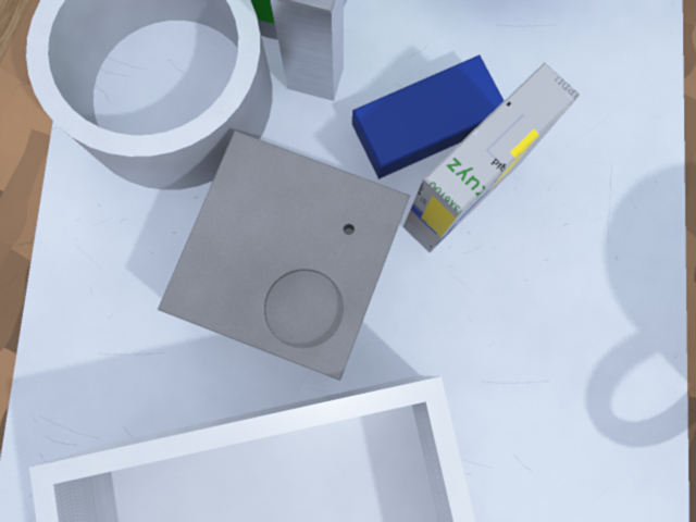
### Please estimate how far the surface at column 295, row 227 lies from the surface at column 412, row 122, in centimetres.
8

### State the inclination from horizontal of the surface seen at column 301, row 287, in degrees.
0

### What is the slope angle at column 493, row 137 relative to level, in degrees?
0

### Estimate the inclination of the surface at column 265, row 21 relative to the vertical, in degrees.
1

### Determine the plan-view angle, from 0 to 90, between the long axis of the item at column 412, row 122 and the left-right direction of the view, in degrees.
25

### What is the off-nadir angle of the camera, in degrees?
9

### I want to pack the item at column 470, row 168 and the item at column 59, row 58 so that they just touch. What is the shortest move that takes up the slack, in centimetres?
8

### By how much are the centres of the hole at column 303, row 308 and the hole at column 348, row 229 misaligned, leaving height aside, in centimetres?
3

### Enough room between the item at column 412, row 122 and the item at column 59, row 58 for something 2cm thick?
Yes

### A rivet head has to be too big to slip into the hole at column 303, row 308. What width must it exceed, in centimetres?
3

